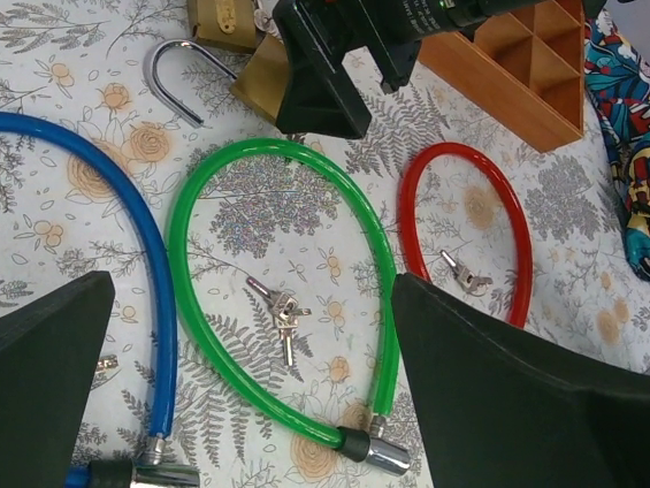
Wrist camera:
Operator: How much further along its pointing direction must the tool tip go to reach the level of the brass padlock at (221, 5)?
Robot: Looks like 28.8 cm.
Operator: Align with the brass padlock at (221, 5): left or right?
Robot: Hmm, left.
